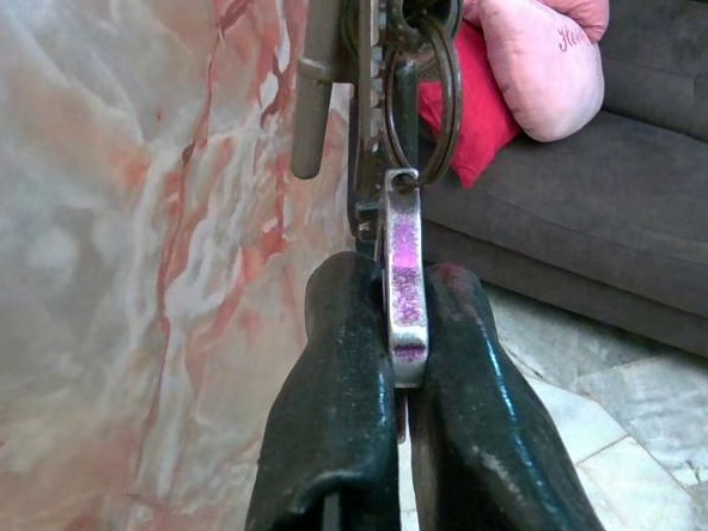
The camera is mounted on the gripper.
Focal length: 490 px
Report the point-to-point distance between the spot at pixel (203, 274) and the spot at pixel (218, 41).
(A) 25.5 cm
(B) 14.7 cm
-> B
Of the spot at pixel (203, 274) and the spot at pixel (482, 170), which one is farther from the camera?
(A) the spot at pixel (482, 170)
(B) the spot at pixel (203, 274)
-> A
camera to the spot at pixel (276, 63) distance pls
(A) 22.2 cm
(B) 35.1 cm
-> B
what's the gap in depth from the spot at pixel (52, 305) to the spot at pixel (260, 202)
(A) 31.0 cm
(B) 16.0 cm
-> B
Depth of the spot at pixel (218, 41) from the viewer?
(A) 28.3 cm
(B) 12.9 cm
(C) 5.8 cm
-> A
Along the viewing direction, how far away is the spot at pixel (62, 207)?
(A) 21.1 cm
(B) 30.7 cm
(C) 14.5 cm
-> A
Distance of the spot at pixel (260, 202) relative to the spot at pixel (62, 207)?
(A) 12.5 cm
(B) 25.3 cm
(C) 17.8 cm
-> C
